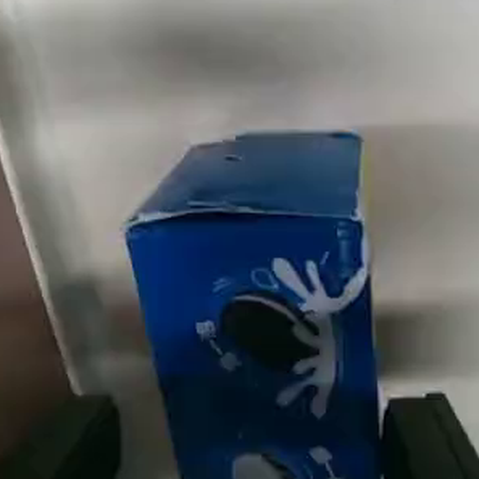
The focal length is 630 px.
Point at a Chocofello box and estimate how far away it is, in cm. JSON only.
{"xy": [249, 247], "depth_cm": 12.4}
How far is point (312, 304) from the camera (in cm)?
12.7
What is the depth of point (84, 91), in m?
0.188
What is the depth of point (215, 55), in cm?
17.9
